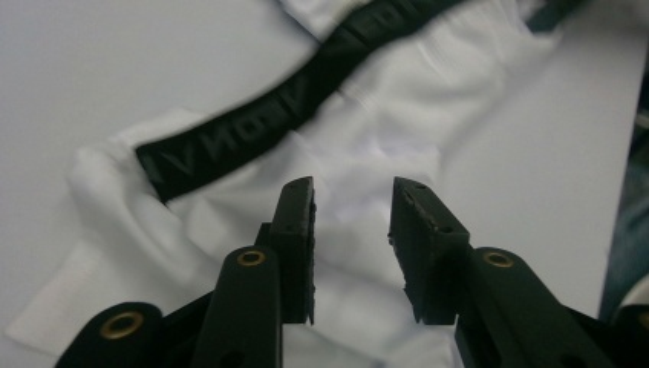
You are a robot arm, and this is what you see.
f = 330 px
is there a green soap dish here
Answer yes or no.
no
